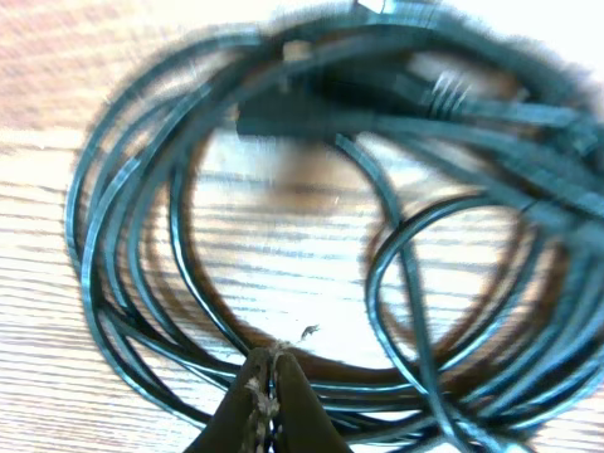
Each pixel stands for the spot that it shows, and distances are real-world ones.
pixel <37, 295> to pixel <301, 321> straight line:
98 mm
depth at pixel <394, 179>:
127 mm
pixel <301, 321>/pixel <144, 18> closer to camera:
Pixel <144, 18>
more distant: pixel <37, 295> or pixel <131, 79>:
Pixel <37, 295>
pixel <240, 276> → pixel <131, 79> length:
71 mm
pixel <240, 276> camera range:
138 mm
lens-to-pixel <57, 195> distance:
134 mm
